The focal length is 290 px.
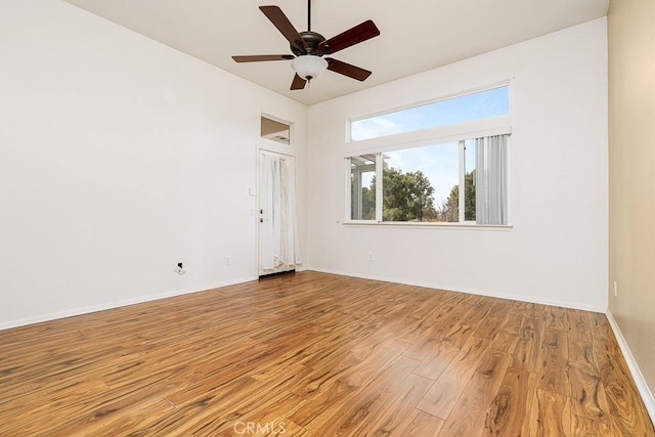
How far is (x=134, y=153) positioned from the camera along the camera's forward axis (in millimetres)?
3516

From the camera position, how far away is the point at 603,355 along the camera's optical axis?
215 cm

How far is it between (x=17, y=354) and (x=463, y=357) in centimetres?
328

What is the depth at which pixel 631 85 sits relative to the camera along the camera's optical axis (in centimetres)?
204

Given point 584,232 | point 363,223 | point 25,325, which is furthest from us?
point 363,223

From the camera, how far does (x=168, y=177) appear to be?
3.83 m

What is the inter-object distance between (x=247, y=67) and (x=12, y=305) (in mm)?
3889

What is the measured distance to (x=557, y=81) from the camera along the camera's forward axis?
11.2ft

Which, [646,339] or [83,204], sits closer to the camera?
[646,339]

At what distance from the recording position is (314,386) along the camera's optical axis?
174 cm

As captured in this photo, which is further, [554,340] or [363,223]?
[363,223]

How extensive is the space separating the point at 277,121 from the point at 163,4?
256 cm

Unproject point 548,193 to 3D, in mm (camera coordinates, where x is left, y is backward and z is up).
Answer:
(-2613, -3459, 291)

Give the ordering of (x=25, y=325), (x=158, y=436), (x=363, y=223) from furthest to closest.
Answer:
(x=363, y=223) > (x=25, y=325) > (x=158, y=436)

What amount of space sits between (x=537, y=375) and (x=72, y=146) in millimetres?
4548

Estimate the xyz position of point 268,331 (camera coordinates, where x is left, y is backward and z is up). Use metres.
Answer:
(0.53, -2.61, -1.00)

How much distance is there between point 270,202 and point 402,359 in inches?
144

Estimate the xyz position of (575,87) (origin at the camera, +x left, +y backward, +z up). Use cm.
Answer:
(-282, -331, 149)

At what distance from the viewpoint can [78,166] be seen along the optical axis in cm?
310

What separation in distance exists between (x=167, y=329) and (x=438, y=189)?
12.6 feet

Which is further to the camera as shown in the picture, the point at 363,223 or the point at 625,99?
the point at 363,223

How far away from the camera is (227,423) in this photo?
4.67 feet

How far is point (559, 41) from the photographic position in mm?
3416
